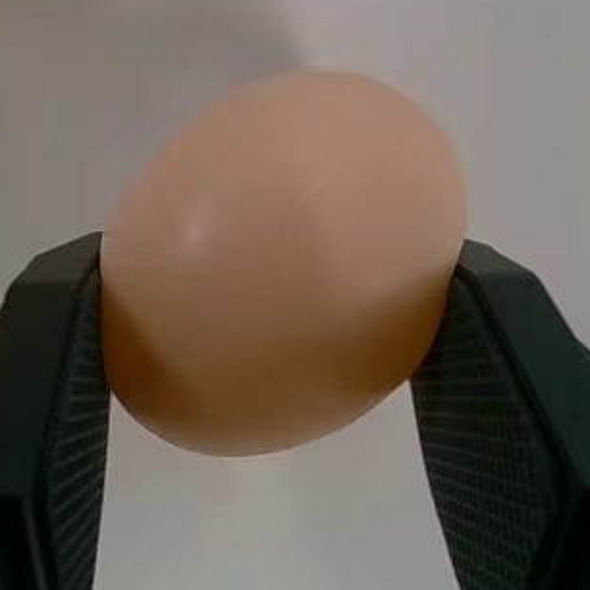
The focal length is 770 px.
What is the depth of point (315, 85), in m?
0.080
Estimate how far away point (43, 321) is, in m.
0.070
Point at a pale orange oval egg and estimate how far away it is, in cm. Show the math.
Location: (284, 261)
Opposite edges: (271, 79), (304, 442)
Span in pixels = sqrt((304 - 271)^2 + (442 - 79)^2) = 364 px
Physical span ≈ 3.8 cm
Distance = focal length * physical span / span in pixels = 770 * 3.8 / 364 = 8.0 cm
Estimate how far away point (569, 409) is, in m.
0.063
